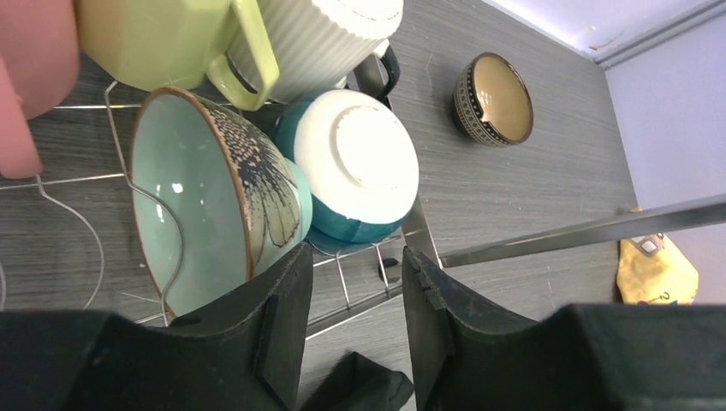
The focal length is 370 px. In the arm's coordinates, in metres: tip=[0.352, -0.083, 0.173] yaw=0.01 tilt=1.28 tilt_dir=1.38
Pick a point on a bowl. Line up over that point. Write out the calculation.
Bowl: pixel (492, 115)
Spot straight below the gripper: (244, 291)
Offset right in the picture ≈ 0.238 m
Offset up in the picture ≈ 0.203 m
Picture right, in the arm's axes = (cos(yaw), sin(yaw)) = (cos(0.01), sin(0.01)) = (1.000, 0.010)
Picture up, in the arm's axes = (-sin(yaw), cos(yaw)) = (-0.010, 1.000)
Move = offset right × picture right + offset up × picture up = 0.238 × (1.000, 0.010) + 0.203 × (-0.010, 1.000) = (0.236, 0.205) m
New position = tip + move = (0.352, -0.083) + (0.236, 0.205) = (0.588, 0.122) m
Distance to move = √(0.236² + 0.205²) = 0.313 m
Lined up before the move (within 0.02 m)? 0.313 ≥ 0.02, so no
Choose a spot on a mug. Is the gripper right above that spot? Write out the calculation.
Mug: pixel (157, 42)
Spot straight below the gripper: (244, 291)
Offset right in the picture ≈ -0.085 m
Offset up in the picture ≈ 0.106 m
Picture right, in the arm's axes = (cos(yaw), sin(yaw)) = (cos(0.01), sin(0.01)) = (1.000, 0.010)
Picture up, in the arm's axes = (-sin(yaw), cos(yaw)) = (-0.010, 1.000)
Move = offset right × picture right + offset up × picture up = -0.085 × (1.000, 0.010) + 0.106 × (-0.010, 1.000) = (-0.086, 0.105) m
New position = tip + move = (0.352, -0.083) + (-0.086, 0.105) = (0.266, 0.022) m
Distance to move = √((-0.086)² + 0.105²) = 0.136 m
Lined up (within 0.02 m)? 0.136 ≥ 0.02, so no
